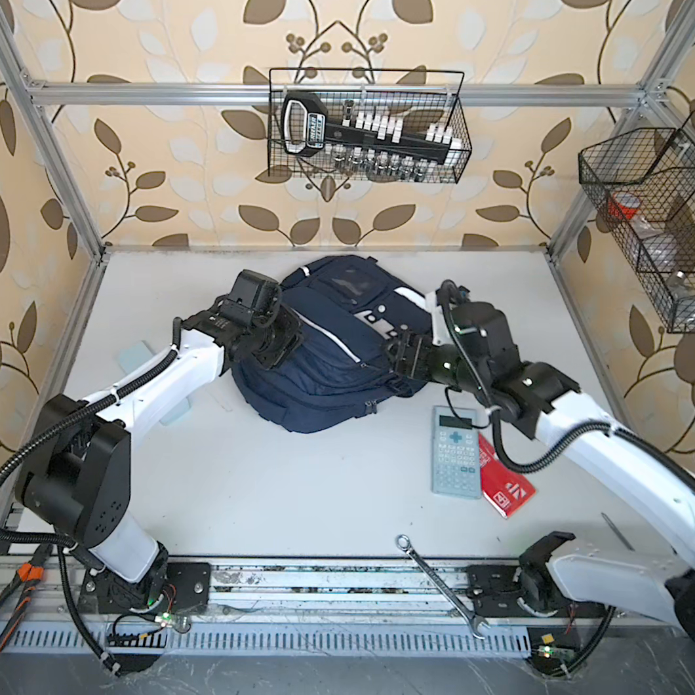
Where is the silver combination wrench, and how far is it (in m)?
(403, 542), 0.800 m
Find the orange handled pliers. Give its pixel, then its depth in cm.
(19, 607), 72.4 cm
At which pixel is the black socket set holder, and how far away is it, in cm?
(307, 127), 87.6 cm
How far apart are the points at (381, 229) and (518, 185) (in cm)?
33.1
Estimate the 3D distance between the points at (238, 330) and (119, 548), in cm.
29.4
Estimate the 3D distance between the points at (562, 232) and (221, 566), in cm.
107.1
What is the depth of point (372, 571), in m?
0.779
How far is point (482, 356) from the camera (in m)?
0.604
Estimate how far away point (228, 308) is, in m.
0.685
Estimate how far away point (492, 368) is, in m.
0.597
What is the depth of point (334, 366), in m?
0.837
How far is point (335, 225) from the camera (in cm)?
121.3
